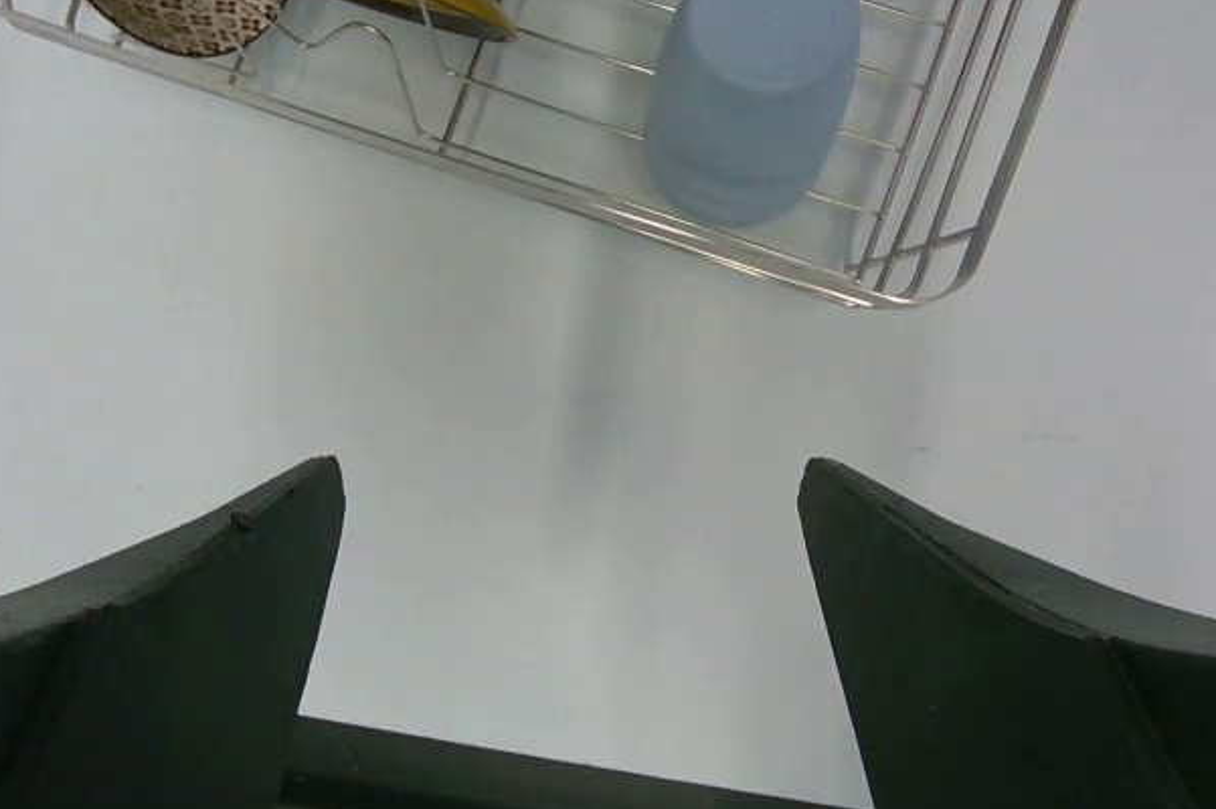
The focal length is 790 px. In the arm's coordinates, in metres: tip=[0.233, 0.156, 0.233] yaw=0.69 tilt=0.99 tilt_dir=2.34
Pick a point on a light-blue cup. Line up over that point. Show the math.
Light-blue cup: at (751, 79)
Spot straight below the gripper: (634, 470)
Error right in the image ≈ 0.044 m
Error up in the image ≈ 0.116 m
Image right, in the arm's axes = (cos(yaw), sin(yaw)) = (cos(0.69), sin(0.69)) = (0.771, 0.637)
Image up, in the arm's axes = (-sin(yaw), cos(yaw)) = (-0.637, 0.771)
Move = error right · image right + error up · image up = 0.044 · (0.771, 0.637) + 0.116 · (-0.637, 0.771) = (-0.040, 0.117) m
New position = tip + move = (0.233, 0.156) + (-0.040, 0.117) = (0.193, 0.273) m
Length of the move = √((-0.040)² + 0.117²) = 0.124 m
Lined up to begin with (within 0.02 m)? 0.124 ≥ 0.02, so no
